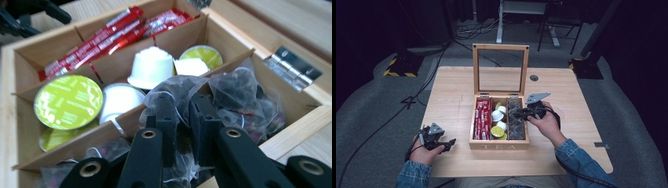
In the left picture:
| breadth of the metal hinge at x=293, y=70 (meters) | 0.021 |
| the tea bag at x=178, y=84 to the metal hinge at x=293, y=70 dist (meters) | 0.106 |
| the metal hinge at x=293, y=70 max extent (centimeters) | 3.7 |
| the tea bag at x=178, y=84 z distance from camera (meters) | 0.108 |
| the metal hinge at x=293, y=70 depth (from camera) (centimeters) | 14.1 |
